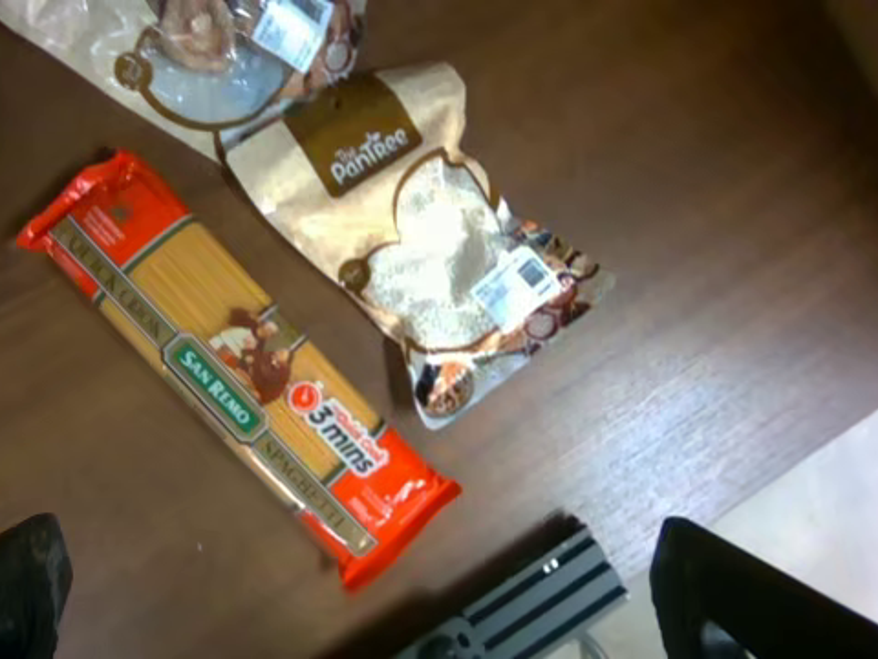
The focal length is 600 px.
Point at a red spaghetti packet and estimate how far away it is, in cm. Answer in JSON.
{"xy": [158, 275], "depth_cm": 36.4}
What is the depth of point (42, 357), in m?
0.390
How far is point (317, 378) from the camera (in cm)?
37.8
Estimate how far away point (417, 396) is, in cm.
39.3
